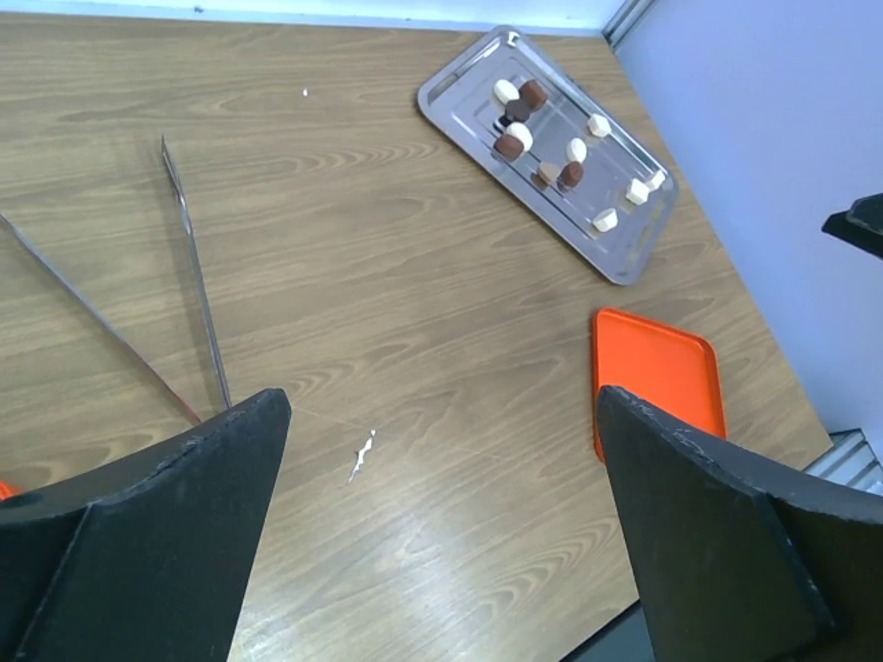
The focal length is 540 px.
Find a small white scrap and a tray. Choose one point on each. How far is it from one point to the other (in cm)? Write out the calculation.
Small white scrap: at (599, 127), depth ≈ 75.2 cm
Tray: at (455, 99), depth ≈ 67.2 cm
Gap in the image plane ≈ 20.3 cm
Depth gap = 75.2 − 67.2 = 8.0 cm
Distance = √(gap in the image plane² + depth gap²) = √(20.3² + 8.0²) = 21.8 cm
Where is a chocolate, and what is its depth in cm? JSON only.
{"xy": [531, 93], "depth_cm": 72.1}
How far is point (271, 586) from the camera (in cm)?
39.7
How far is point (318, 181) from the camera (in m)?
0.542
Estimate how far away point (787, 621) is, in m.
0.068
